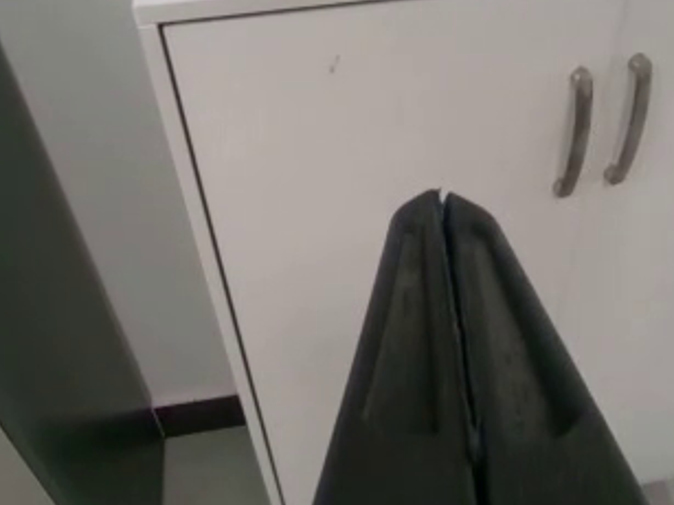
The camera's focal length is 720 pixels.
What's the distance from my viewpoint to the spot at (604, 189), in centimetres? Format: JSON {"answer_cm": 49.7}
I'd like the distance from the camera to the spot at (238, 84). Answer in centimetres. Format: JSON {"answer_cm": 40.0}
Where in the image can you see any handles? Format: JSON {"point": [578, 135]}
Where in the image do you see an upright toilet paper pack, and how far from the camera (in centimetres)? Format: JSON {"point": null, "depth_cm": null}
